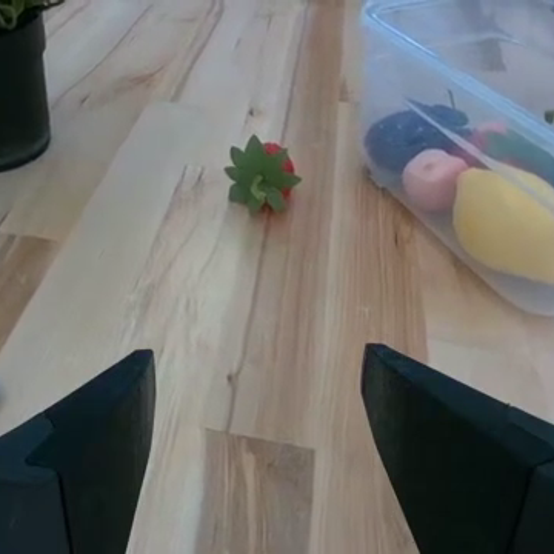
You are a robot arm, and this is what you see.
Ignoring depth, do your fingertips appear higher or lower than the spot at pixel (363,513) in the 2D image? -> higher
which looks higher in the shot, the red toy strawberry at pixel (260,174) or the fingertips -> the red toy strawberry at pixel (260,174)
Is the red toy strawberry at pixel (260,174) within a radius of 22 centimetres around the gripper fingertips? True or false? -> true
